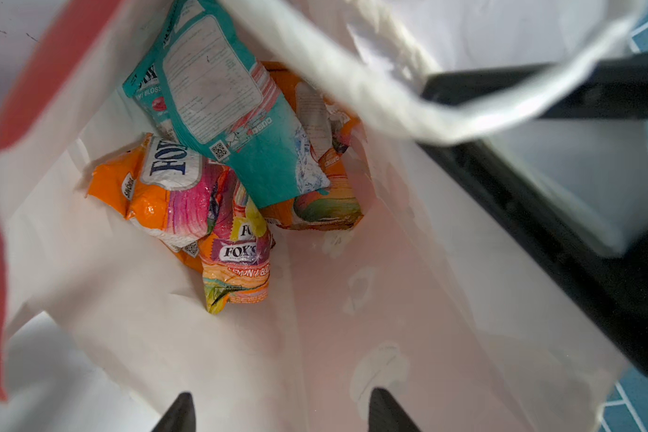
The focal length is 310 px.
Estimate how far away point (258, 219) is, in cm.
22.1
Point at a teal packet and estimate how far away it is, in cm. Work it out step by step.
Position in the image: (210, 96)
Endpoints: (184, 144), (269, 74)
Size in the image = sqrt((269 - 184)^2 + (144 - 74)^2) = 110 px
Real size ≈ 6.7 cm
Distance = focal length * real size / size in the image = 310 * 6.7 / 110 = 18.9 cm
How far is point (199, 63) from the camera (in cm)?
17.6
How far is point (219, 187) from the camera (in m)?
0.20
